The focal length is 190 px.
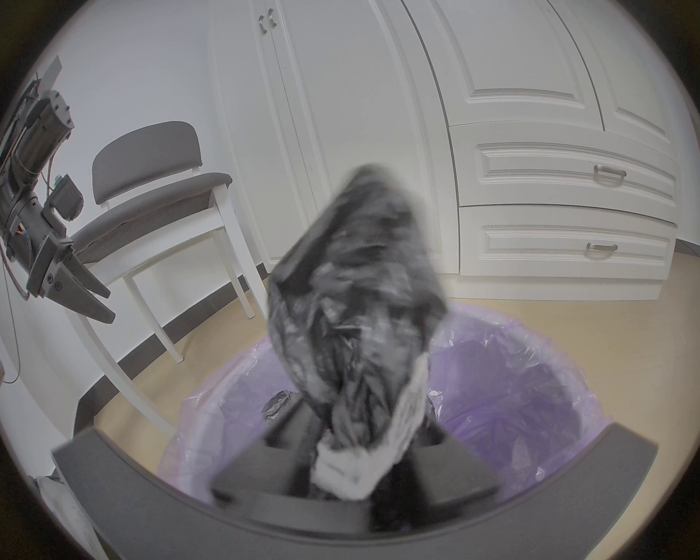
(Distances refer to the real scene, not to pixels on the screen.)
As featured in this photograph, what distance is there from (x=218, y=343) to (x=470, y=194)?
88.7 cm

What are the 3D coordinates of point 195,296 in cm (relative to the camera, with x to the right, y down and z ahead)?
(-72.1, 7.2, 72.8)

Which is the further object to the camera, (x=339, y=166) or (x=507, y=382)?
(x=339, y=166)

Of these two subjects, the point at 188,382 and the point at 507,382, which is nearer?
the point at 507,382

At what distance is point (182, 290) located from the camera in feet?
2.202

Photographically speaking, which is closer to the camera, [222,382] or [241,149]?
[222,382]

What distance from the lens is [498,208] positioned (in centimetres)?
34.4

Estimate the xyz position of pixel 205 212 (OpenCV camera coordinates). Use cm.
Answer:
(-24.5, -11.7, 26.1)

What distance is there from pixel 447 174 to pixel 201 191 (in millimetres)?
485

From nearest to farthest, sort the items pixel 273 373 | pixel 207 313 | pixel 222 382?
1. pixel 222 382
2. pixel 273 373
3. pixel 207 313

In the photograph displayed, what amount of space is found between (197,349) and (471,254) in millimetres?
948

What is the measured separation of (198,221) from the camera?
0.833 ft

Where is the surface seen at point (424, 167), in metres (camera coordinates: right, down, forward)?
(0.173, -0.261, 0.379)

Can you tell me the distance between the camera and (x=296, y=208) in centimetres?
60.6

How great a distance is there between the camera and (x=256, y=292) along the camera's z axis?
0.350m

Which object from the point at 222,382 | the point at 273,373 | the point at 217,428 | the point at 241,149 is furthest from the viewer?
the point at 241,149

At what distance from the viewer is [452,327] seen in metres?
0.132

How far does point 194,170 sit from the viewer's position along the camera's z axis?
1.504 ft

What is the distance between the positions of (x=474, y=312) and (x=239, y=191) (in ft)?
2.929

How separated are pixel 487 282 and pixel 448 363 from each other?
0.433m

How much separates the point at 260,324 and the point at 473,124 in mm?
845

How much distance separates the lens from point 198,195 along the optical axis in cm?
24.8

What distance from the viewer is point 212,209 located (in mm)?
267
